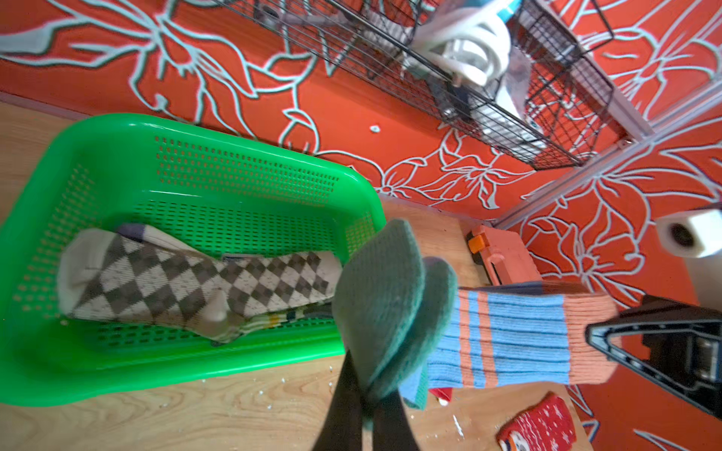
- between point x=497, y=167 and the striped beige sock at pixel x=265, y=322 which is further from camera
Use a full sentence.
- Depth comparison of point x=497, y=167 and the striped beige sock at pixel x=265, y=322: the farther is point x=497, y=167.
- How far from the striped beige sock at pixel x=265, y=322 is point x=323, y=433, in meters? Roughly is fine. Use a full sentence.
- The 3D distance between point x=323, y=433 and the striped beige sock at pixel x=265, y=322 comes to 0.28 m.
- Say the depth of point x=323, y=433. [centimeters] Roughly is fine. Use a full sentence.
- The distance between the lens and point x=323, y=433 is 6 cm.
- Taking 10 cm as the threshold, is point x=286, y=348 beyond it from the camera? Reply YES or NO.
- YES
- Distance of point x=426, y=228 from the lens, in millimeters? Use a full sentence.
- The range from the camera to point x=426, y=228 is 615 mm.
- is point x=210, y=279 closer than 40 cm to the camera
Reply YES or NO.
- YES
